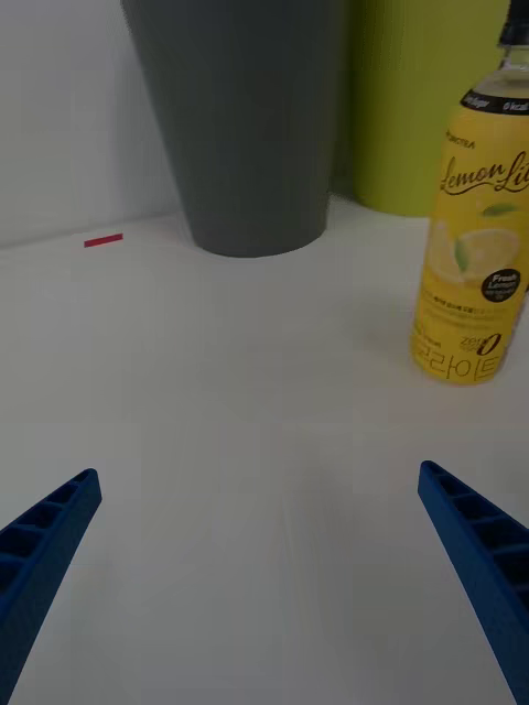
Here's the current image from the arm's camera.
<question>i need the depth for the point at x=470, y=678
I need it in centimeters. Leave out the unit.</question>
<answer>16.8</answer>
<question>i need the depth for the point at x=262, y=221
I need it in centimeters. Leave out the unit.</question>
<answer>41.8</answer>
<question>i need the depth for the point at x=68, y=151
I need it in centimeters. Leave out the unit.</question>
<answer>47.5</answer>
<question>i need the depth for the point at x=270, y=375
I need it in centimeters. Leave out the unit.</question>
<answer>30.9</answer>
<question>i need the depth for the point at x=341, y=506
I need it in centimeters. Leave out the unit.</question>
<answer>22.7</answer>
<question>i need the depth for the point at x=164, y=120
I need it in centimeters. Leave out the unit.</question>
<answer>37.6</answer>
